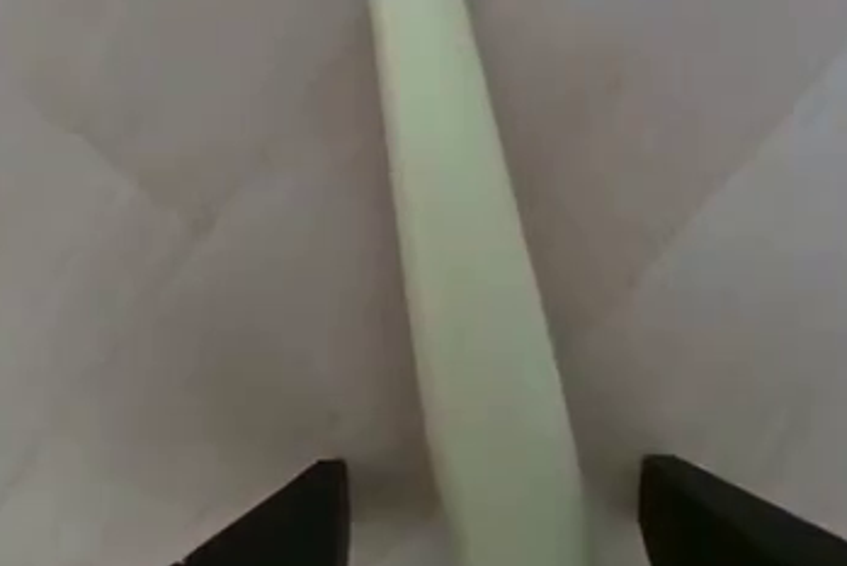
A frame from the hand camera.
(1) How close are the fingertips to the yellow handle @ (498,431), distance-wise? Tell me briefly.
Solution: roughly 2.1 centimeters
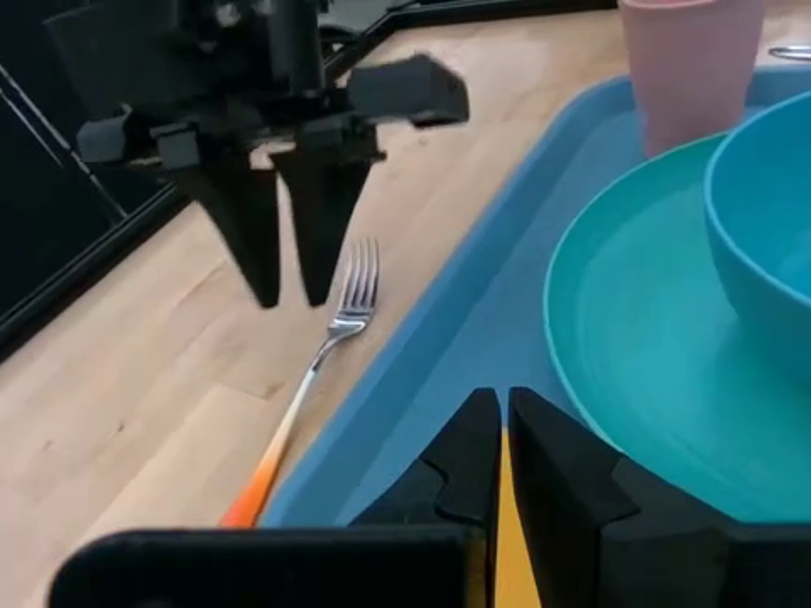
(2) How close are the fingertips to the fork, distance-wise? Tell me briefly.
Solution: roughly 24.5 centimeters
